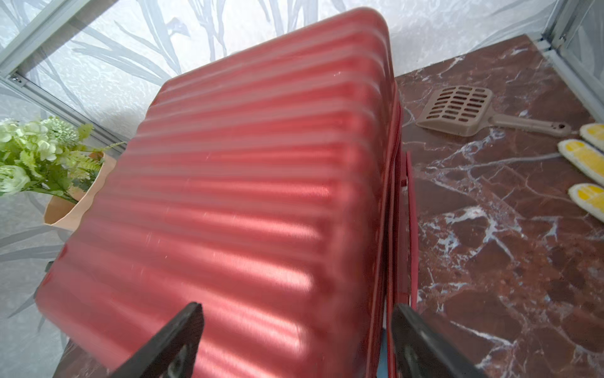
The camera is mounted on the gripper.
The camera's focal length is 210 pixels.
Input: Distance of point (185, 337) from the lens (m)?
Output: 0.081 m
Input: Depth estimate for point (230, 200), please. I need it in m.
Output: 0.172 m
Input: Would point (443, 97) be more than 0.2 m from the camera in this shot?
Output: Yes
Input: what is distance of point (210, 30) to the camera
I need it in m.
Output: 0.465 m
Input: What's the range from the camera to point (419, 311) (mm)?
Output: 291 mm
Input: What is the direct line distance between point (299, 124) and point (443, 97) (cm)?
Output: 37.4 cm
